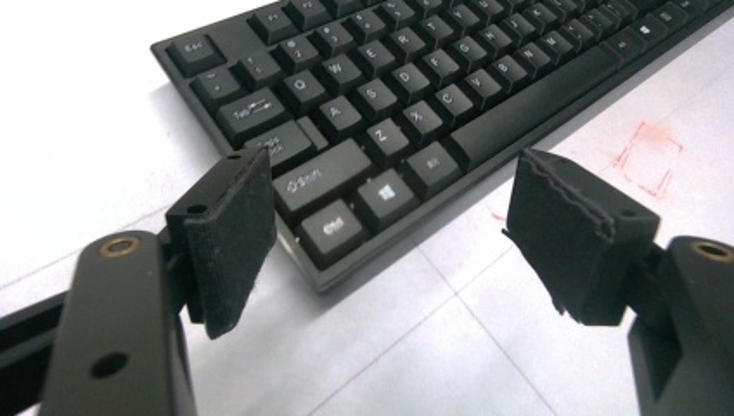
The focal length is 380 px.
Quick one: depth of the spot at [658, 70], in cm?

22.5

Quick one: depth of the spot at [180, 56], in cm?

15.2

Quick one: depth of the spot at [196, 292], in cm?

7.7

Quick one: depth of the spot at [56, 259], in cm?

12.7

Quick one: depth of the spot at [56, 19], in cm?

17.5

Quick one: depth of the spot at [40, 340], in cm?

6.0

